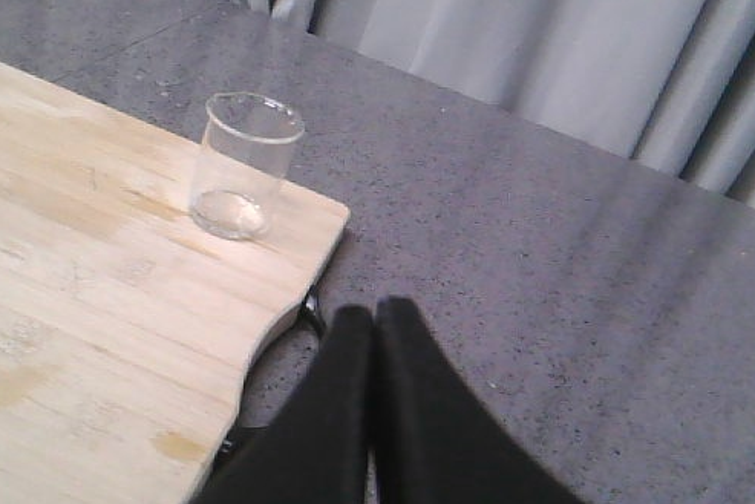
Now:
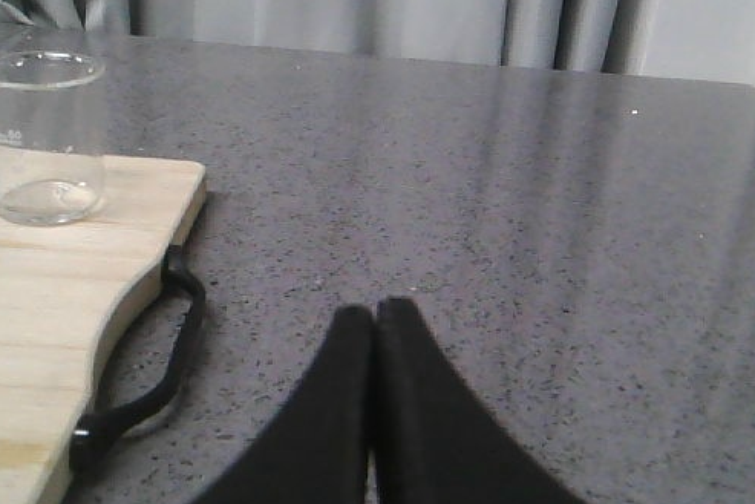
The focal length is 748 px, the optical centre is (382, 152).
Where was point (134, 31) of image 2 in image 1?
[310, 29]
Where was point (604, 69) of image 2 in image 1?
[728, 194]
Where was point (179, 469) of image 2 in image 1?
hidden
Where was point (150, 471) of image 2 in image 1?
hidden
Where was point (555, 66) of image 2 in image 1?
[681, 175]
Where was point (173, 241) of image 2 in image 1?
[314, 281]
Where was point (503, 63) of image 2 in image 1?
[632, 157]
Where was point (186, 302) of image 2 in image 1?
[311, 337]
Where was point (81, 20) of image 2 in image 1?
[270, 6]
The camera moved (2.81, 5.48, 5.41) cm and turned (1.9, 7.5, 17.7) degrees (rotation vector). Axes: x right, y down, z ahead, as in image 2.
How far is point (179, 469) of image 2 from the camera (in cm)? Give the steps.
Match in image 1: hidden, so can't triangulate
Depth by eye ≈ 21.8 cm
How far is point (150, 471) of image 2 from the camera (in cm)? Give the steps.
Match in image 1: hidden, so can't triangulate
Depth by eye ≈ 21.6 cm
